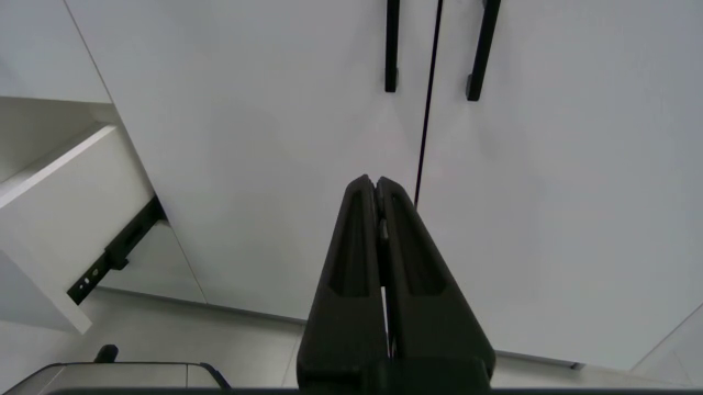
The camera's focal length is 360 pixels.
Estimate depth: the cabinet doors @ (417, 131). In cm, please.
38.8 centimeters
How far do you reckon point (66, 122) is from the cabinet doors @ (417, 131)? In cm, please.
70.5 centimeters
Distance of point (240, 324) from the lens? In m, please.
0.766 meters
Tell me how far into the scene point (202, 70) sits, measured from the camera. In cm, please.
39.0 centimeters
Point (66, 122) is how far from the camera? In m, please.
0.693 meters
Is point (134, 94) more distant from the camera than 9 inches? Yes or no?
yes
